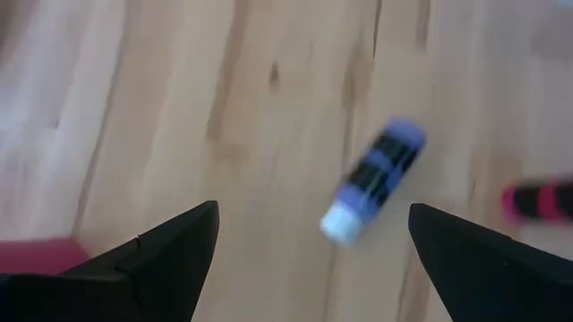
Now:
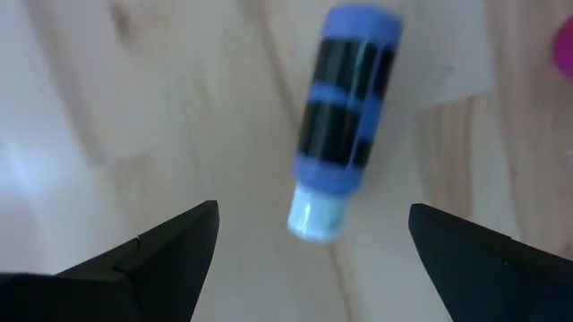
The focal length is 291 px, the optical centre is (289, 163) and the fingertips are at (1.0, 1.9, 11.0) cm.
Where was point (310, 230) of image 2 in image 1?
[335, 230]
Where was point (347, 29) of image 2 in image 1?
[397, 133]
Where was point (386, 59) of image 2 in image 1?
[412, 156]
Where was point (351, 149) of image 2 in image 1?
[377, 191]
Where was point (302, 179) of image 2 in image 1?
[341, 196]
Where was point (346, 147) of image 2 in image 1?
[375, 189]
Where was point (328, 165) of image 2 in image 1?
[361, 193]
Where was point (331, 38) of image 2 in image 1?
[386, 135]
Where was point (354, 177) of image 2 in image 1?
[373, 209]
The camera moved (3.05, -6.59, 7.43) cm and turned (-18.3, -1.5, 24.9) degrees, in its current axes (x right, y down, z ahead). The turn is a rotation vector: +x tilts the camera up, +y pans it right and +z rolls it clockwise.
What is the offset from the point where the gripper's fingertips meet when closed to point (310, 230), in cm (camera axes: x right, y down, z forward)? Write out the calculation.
Same point in image 1: (335, 230)
Lens distortion: small
With the camera's turn undone = (335, 230) rotated by (18.3, 1.5, -24.9) degrees = (346, 112)
Parallax in y = 112 - 230 = -118 px
Pixels from centre = 112 - 163 = -51 px
Depth = (focal length · move down - pixels from centre · move ahead) / parallax = (291 · (-6.59) - (-51) · 7.43) / (-118) = (-1917.69 - (-378.93)) / (-118) = -1538.76 / (-118) = 13.0 cm
Right of the camera = (x - centre x) · depth / focal length = (310 - 289) · 13.0 / 291 = 0.9 cm
Down from the camera = (y - centre y) · depth / focal length = (230 - 163) · 13.0 / 291 = 3.0 cm
Offset = (right, down, depth) - fingertips = (0.9, 3.0, 13.0) - (1.0, 1.9, 11.0) = (-0.1, 1.1, 2.0) cm
Between the fingers? no
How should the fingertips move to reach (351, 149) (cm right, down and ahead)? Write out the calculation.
Same point in image 1: (377, 191)
Lens distortion: small
With the camera's turn undone = (377, 191) rotated by (18.3, 1.5, -24.9) degrees = (372, 56)
Parallax in y = 56 - 149 = -93 px
Pixels from centre = 56 - 163 = -107 px
Depth = (focal length · move down - pixels from centre · move ahead) / parallax = (291 · (-6.59) - (-107) · 7.43) / (-93) = (-1917.69 - (-795.01)) / (-93) = -1122.68 / (-93) = 12.1 cm
Right of the camera = (x - centre x) · depth / focal length = (351 - 289) · 12.1 / 291 = 2.6 cm
Down from the camera = (y - centre y) · depth / focal length = (149 - 163) · 12.1 / 291 = -0.6 cm
Offset = (right, down, depth) - fingertips = (2.6, -0.6, 12.1) - (1.0, 1.9, 11.0) = (1.6, -2.5, 1.1) cm
Between the fingers? no
